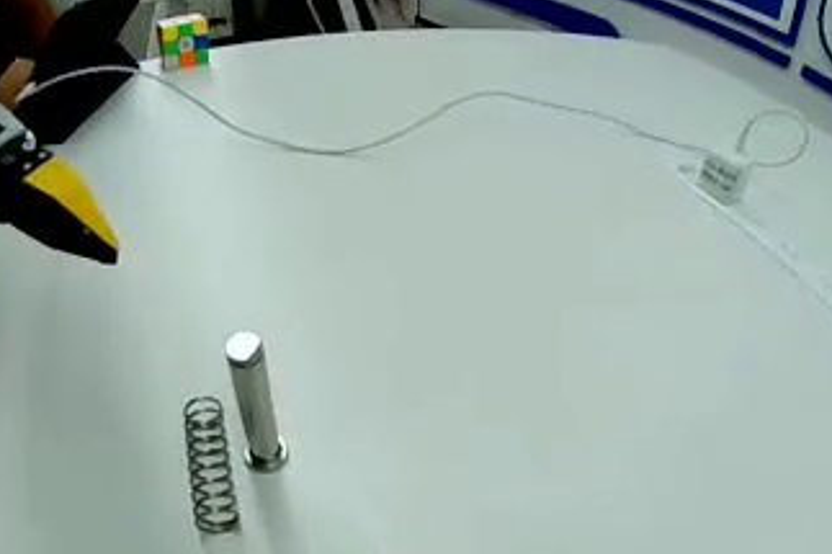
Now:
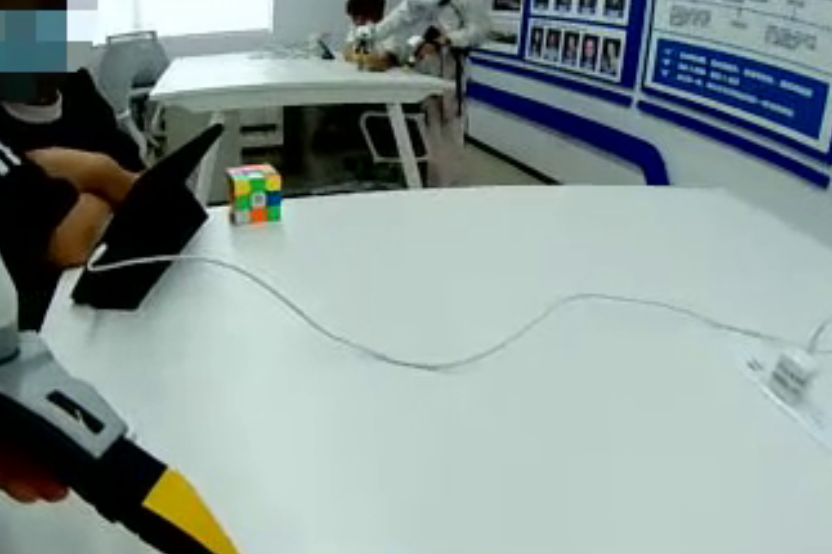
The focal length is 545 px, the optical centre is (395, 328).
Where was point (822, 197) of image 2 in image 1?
[783, 75]
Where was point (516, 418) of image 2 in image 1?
[421, 189]
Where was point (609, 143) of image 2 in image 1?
[564, 20]
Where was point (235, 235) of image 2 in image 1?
[164, 78]
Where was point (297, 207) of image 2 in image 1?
[225, 52]
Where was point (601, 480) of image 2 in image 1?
[506, 238]
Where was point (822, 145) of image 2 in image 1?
[783, 26]
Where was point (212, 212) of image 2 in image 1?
[144, 64]
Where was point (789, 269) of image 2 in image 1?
[730, 108]
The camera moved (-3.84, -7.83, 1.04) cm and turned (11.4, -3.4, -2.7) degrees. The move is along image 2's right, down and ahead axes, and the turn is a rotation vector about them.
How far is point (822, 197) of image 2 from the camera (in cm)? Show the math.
In image 1: (783, 75)
Lens distortion: too large to triangulate
Depth ≈ 163.8 cm
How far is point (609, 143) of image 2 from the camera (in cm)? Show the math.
In image 1: (564, 20)
Lens distortion: too large to triangulate
Depth ≈ 282.0 cm
